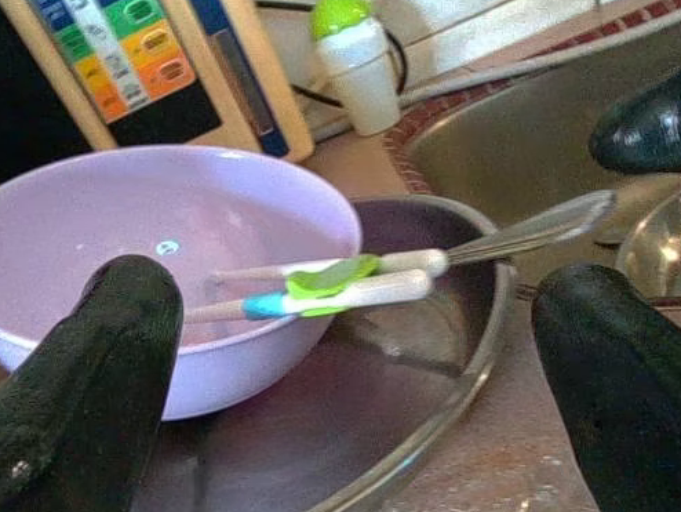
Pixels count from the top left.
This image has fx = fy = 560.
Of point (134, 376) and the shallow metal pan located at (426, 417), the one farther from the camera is the shallow metal pan located at (426, 417).
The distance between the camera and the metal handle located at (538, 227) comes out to 6.7 in.
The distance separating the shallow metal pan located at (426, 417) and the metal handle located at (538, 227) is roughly 2.6 in.
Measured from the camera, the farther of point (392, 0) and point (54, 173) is point (392, 0).
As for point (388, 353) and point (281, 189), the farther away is point (281, 189).
